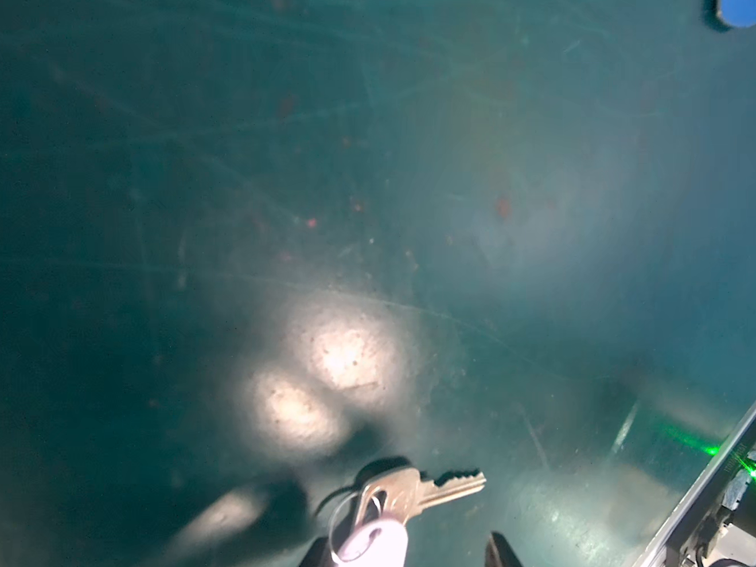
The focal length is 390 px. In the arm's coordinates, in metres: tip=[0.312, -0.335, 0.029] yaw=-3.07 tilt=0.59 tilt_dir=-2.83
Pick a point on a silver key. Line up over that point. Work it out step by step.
Silver key: at (410, 492)
Where the gripper would land: (367, 506)
Gap right in the image ≈ 0.015 m
Gap up in the image ≈ -0.003 m
Image right, in the arm's axes = (cos(yaw), sin(yaw)) = (cos(-3.07), sin(-3.07)) = (-0.997, -0.072)
Image up, in the arm's axes = (-sin(yaw), cos(yaw)) = (0.072, -0.997)
Move = gap right × image right + gap up × image up = 0.015 × (-0.997, -0.072) + (-0.003) × (0.072, -0.997) = (-0.015, 0.002) m
New position = tip + move = (0.312, -0.335) + (-0.015, 0.002) = (0.297, -0.333) m
Length of the move = √((-0.015)² + 0.002²) = 0.015 m
Already lined up (within 0.02 m)? 0.015 < 0.02, so yes
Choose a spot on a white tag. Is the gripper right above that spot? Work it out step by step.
White tag: at (371, 552)
Where the gripper would land: (367, 506)
Gap right in the image ≈ 0.000 m
Gap up in the image ≈ -0.014 m
Image right, in the arm's axes = (cos(yaw), sin(yaw)) = (cos(-3.07), sin(-3.07)) = (-0.997, -0.072)
Image up, in the arm's axes = (-sin(yaw), cos(yaw)) = (0.072, -0.997)
Move = gap right × image right + gap up × image up = 0.000 × (-0.997, -0.072) + (-0.014) × (0.072, -0.997) = (-0.001, 0.014) m
New position = tip + move = (0.312, -0.335) + (-0.001, 0.014) = (0.311, -0.321) m
Length of the move = √((-0.001)² + 0.014²) = 0.014 m
Lined up (within 0.02 m)? 0.014 < 0.02, so yes
